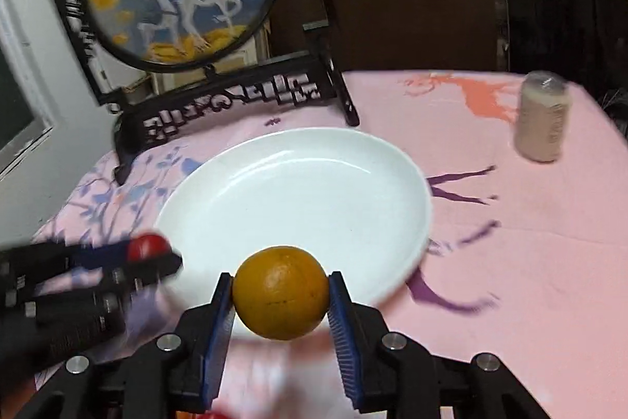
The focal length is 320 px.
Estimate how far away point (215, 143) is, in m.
0.471
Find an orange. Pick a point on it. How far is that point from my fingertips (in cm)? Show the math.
Where the fingertips would meet: at (285, 288), depth ≈ 12.9 cm
Orange: at (280, 287), depth ≈ 10.4 cm
Forward = object depth - fingertip depth = 10.4 - 12.9 = -2.5 cm
Right of the fingertips ≈ -0.2 cm
Down from the fingertips ≈ -0.8 cm
Distance = √(forward² + right² + down²) = √((-2.5)² + (-0.2)² + (-0.8)²) = 2.6 cm
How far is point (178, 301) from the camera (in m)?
0.225
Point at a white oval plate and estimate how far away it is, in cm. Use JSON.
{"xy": [343, 196], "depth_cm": 30.8}
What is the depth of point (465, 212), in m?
0.256
